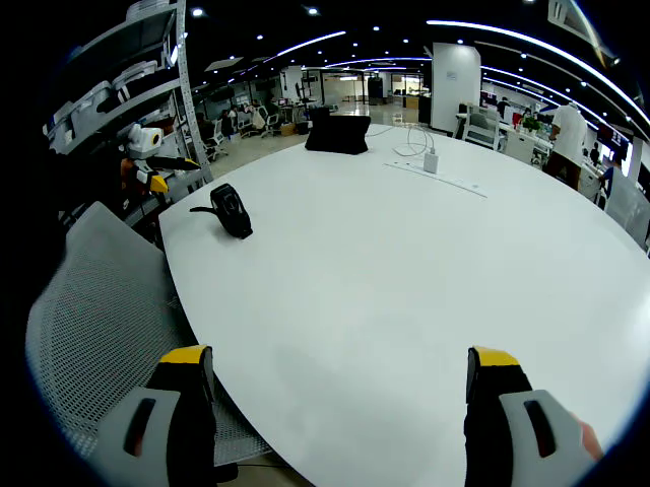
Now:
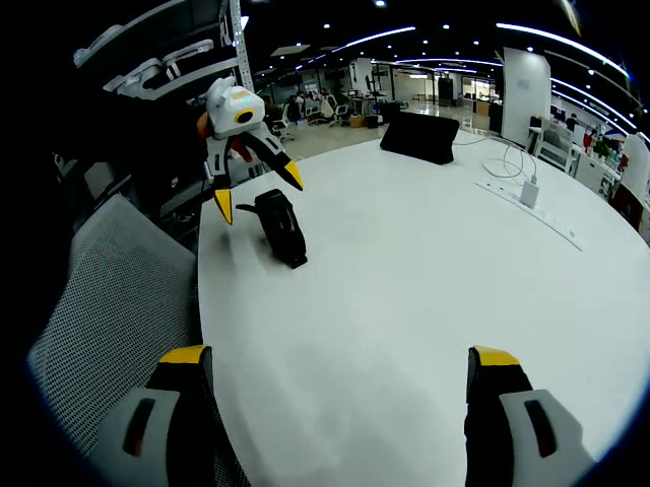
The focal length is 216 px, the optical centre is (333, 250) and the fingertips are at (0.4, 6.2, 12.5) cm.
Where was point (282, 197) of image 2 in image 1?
[231, 188]
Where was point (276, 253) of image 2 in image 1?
[228, 230]
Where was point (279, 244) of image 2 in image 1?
[230, 223]
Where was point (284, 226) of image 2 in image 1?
[234, 207]
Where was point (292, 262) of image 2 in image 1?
[242, 234]
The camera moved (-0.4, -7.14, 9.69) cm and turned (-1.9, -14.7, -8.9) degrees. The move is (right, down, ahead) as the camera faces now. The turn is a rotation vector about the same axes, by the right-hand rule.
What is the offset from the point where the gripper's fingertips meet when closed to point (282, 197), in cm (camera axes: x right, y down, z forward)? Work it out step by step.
Match in image 1: (231, 188)
Lens distortion: too large to triangulate
Depth ≈ 27.2 cm
Right of the camera ≈ -6.6 cm
Down from the camera ≈ -6.9 cm
From the fingertips = (right, down, depth) - fingertips = (-6.6, -6.9, 27.2) - (0.4, 6.2, 12.5) = (-7.0, -13.1, 14.7) cm
Between the fingers? no
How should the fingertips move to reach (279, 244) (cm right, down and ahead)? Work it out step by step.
Match in image 1: (230, 223)
Lens distortion: too large to triangulate
Depth ≈ 27.4 cm
Right of the camera = (x - centre x) × depth / focal length = (279 - 333) × 27.4 / 216 = -6.8 cm
Down from the camera = (y - centre y) × depth / focal length = (244 - 250) × 27.4 / 216 = -0.8 cm
From the fingertips = (right, down, depth) - fingertips = (-6.8, -0.8, 27.4) - (0.4, 6.2, 12.5) = (-7.2, -7.0, 14.9) cm
Between the fingers? no
